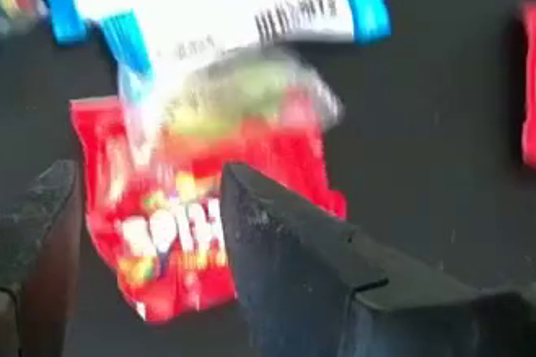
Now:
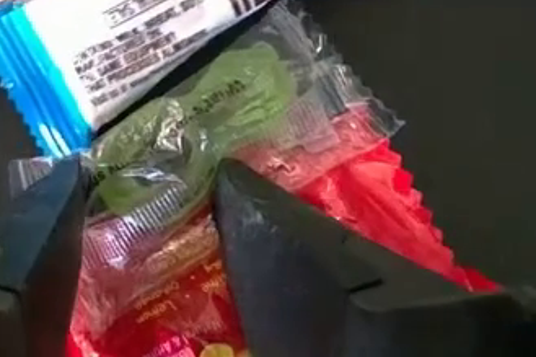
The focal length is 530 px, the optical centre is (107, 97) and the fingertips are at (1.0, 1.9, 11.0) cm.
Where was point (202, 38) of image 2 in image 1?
[238, 50]
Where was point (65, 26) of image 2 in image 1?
[160, 27]
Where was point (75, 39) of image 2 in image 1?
[163, 38]
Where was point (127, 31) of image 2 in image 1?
[196, 38]
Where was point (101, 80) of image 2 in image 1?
[172, 63]
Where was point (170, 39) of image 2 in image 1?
[220, 48]
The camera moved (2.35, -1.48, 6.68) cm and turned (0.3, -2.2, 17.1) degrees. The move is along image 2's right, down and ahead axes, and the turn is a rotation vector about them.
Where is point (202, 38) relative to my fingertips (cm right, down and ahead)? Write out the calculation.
In image 1: (238, 50)
Lens distortion: small
With the camera's turn undone = (238, 50) rotated by (-0.3, 2.2, -17.1) degrees = (240, 13)
Disparity in x = 240 - 202 = 38 px
Pixels from centre = 240 - 107 = 133 px
Depth = (focal length × move right - pixels from centre × move ahead) / disparity = (530 × 2.35 - 133 × 6.68) / 38 = (1245.5 - 888.44) / 38 = 357.06 / 38 = 9.4 cm
Right of the camera = (x - centre x) × depth / focal length = (202 - 107) × 9.4 / 530 = 1.7 cm
Down from the camera = (y - centre y) × depth / focal length = (38 - 97) × 9.4 / 530 = -1.0 cm
From the fingertips = (right, down, depth) - fingertips = (1.7, -1.0, 9.4) - (1.0, 1.9, 11.0) = (0.7, -2.9, -1.6) cm
Would closing now pinch that exact spot? no
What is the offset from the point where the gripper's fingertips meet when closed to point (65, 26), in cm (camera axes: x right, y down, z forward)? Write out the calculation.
In image 1: (160, 27)
Lens distortion: small
With the camera's turn undone = (160, 27) rotated by (-0.3, 2.2, -17.1) degrees = (158, 14)
Disparity in x = 158 - 65 = 93 px
Pixels from centre = 158 - 107 = 51 px
Depth = (focal length × move right - pixels from centre × move ahead) / disparity = (530 × 2.35 - 51 × 6.68) / 93 = (1245.5 - 340.68) / 93 = 904.82 / 93 = 9.7 cm
Right of the camera = (x - centre x) × depth / focal length = (65 - 107) × 9.7 / 530 = -0.8 cm
Down from the camera = (y - centre y) × depth / focal length = (26 - 97) × 9.7 / 530 = -1.3 cm
From the fingertips = (right, down, depth) - fingertips = (-0.8, -1.3, 9.7) - (1.0, 1.9, 11.0) = (-1.8, -3.2, -1.3) cm
Would closing now pinch that exact spot? no
